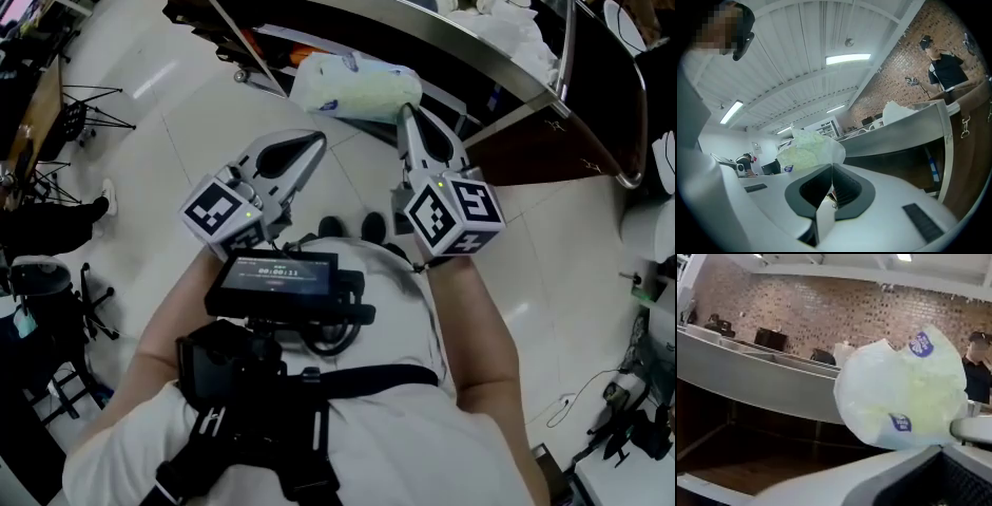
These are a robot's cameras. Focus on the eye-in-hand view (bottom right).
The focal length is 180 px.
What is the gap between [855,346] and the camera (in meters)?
2.578

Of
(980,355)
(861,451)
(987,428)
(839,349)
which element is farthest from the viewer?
(839,349)

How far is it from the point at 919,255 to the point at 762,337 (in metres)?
2.629

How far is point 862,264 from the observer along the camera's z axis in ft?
8.664

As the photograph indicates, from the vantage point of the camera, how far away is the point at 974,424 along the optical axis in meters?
0.148

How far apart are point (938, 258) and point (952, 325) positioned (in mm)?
990

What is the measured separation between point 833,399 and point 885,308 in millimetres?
2399

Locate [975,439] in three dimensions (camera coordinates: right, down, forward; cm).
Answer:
(13.5, 6.7, 14.5)

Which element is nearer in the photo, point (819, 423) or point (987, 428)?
point (987, 428)

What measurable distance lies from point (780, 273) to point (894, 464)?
13.560ft

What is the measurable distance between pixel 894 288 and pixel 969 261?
1.132 metres

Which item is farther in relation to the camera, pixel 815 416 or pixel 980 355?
pixel 980 355

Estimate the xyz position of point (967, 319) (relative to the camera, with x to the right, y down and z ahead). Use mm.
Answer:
(1646, -794, 1835)

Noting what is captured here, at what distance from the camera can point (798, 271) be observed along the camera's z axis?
10.717 feet

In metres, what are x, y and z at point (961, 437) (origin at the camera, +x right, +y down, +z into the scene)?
(0.128, 0.069, 0.162)

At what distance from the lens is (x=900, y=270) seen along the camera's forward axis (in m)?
2.350

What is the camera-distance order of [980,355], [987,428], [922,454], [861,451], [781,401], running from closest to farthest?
[922,454]
[987,428]
[781,401]
[861,451]
[980,355]

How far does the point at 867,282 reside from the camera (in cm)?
257.6

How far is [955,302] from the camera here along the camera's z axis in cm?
192.3

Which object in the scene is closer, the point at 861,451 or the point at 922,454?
the point at 922,454

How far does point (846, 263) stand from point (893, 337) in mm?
1579

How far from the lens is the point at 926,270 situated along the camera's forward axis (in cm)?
213.6

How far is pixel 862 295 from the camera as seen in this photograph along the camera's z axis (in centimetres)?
259.2
